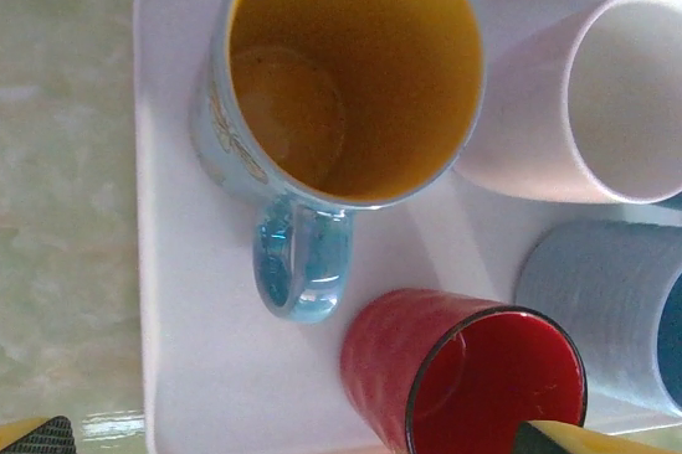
- If this photo were printed and then turned round through a full circle, which side would the red cup at [471, 380] be on, left or right?
= right
- If the red cup at [471, 380] were pushed farther away from the gripper in the camera view, which side of the gripper would it end up on, left or right?
= right
